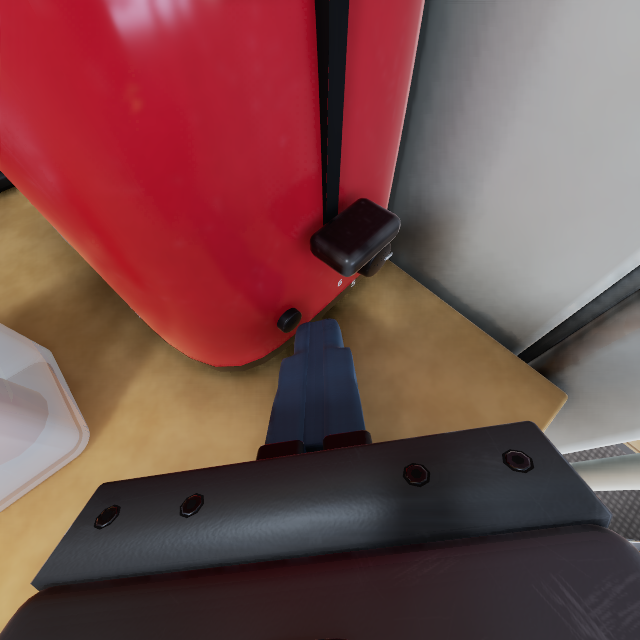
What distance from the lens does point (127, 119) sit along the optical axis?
61mm

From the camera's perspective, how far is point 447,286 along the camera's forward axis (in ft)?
0.67

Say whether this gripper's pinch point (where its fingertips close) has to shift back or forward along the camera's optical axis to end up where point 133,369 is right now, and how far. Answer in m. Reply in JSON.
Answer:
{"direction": "forward", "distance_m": 0.023}

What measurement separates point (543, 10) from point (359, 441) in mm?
146

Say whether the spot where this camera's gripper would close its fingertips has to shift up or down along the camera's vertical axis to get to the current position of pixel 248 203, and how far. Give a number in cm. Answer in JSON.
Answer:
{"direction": "up", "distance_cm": 4.7}

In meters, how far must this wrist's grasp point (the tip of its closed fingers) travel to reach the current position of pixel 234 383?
0.06

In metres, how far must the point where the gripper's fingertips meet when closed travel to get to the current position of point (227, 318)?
0.05

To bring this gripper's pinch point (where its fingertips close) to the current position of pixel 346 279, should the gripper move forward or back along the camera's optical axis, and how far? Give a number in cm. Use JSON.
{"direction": "forward", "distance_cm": 2.4}

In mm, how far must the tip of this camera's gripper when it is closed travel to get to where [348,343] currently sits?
35

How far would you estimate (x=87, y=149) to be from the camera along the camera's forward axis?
0.06m

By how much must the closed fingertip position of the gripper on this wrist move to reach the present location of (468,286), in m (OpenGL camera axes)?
(0.091, 0.033, -0.038)

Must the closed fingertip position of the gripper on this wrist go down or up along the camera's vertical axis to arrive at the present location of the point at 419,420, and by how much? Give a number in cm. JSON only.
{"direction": "down", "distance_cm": 4.0}

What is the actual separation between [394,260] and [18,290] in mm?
261

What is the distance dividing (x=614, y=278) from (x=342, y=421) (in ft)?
0.44

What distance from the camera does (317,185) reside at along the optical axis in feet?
0.35

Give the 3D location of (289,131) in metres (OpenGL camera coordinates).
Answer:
(-0.009, 0.053, -0.086)

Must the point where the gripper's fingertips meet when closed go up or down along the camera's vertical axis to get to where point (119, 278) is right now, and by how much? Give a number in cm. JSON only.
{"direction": "up", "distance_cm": 2.7}

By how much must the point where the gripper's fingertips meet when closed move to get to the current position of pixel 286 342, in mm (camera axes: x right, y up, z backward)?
(-19, 0, -15)

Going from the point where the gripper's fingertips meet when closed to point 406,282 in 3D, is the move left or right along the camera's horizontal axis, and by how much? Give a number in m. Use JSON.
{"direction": "right", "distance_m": 0.057}

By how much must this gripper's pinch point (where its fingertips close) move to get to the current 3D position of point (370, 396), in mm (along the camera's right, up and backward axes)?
(26, -29, -14)
